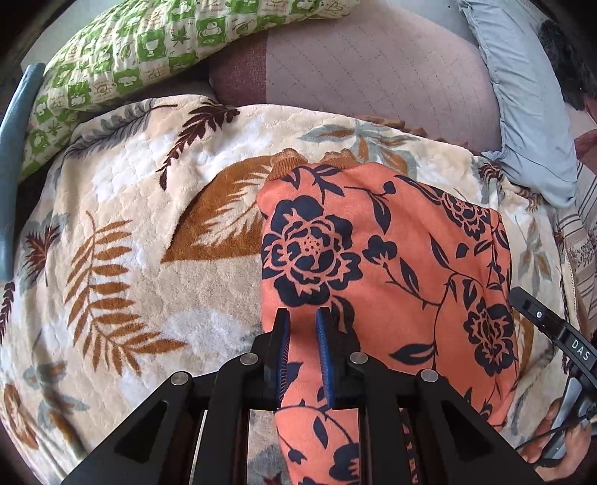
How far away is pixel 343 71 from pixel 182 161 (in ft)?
0.688

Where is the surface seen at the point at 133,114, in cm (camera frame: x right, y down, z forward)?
(-16.5, -13.9, 15.2)

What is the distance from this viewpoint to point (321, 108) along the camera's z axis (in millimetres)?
244

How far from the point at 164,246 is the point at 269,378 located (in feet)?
0.463

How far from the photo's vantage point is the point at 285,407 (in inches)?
4.10

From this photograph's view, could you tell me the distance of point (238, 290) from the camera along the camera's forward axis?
160 millimetres

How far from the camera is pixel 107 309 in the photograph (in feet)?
0.439

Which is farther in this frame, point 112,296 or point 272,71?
point 272,71

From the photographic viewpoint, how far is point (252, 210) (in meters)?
0.180

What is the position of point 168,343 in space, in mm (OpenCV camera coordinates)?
(-95, 63, 138)

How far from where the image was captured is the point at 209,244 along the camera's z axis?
16.8 centimetres

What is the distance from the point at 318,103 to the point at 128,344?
12.43 inches

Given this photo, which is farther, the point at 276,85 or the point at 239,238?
the point at 276,85

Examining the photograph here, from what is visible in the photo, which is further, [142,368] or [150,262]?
[150,262]

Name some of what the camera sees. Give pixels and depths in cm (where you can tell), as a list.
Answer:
- orange garment (373, 261): 12.3 cm
- light blue pillow (530, 112)
- green patterned pillow (149, 49)
- cream leaf-print blanket (131, 231): 15.7 cm
- mauve quilted cushion (373, 75): 20.9 cm

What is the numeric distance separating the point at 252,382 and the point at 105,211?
19.3 cm

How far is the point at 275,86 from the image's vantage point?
0.735 ft

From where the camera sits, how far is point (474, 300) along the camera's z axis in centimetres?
12.8
